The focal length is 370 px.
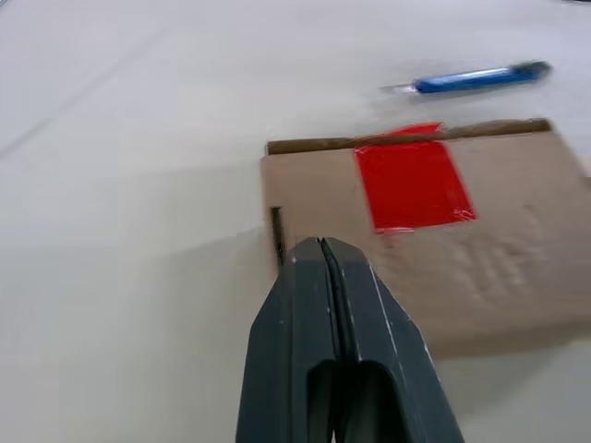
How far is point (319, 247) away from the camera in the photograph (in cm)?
8.2

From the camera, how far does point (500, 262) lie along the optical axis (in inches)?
5.00

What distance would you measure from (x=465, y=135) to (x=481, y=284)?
7.5cm

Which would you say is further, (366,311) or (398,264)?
(398,264)

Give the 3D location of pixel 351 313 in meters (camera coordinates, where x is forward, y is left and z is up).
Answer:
(0.062, -0.010, -0.015)

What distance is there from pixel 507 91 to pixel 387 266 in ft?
0.742

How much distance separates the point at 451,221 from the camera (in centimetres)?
13.6

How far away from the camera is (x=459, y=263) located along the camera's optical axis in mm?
127

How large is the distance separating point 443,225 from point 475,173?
0.032 m

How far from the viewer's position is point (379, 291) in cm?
6.8

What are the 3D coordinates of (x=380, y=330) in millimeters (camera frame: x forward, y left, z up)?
(60, -14, -18)

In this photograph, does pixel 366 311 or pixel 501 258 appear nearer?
pixel 366 311

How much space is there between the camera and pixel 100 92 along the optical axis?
0.905ft

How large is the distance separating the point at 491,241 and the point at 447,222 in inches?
0.65

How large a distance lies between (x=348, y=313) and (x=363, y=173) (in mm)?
94

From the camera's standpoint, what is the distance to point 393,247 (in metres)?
0.129

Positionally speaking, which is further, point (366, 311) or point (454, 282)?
point (454, 282)

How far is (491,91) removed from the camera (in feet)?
0.894

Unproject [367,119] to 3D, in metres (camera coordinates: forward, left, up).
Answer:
(0.257, -0.051, 0.073)

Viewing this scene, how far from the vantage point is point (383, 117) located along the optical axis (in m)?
0.258
